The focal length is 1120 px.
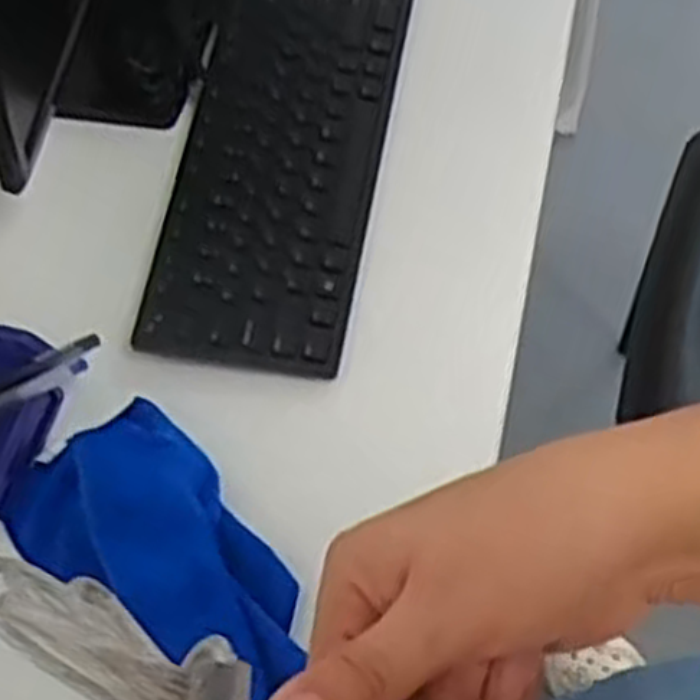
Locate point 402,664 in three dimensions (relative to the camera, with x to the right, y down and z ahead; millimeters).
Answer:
(13, 78, 270)

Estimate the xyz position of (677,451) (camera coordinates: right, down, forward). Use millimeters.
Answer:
(84, 26, 284)

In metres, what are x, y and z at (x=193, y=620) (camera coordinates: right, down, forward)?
(-0.083, 0.143, 0.588)

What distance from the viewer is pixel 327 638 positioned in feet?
0.962

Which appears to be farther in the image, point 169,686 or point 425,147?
point 425,147

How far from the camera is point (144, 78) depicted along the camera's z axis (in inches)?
29.92

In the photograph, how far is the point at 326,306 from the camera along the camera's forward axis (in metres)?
0.685

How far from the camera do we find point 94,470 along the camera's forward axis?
2.008 ft

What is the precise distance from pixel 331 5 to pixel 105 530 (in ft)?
1.290

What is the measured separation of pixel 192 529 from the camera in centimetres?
60.6

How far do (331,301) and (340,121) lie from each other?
0.129 metres

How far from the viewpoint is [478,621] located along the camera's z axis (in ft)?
0.889

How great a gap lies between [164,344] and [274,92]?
0.616ft

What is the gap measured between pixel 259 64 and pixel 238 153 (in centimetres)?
7.0

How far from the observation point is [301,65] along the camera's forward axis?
76.5 centimetres

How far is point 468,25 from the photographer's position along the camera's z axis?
1025 mm

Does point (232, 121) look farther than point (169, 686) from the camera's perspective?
Yes

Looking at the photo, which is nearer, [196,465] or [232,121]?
[196,465]

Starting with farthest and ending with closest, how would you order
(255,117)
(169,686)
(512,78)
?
(512,78) → (255,117) → (169,686)

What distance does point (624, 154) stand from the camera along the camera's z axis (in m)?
1.653

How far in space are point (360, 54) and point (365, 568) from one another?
0.536m

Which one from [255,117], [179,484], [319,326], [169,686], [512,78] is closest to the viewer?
[169,686]

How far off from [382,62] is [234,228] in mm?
154
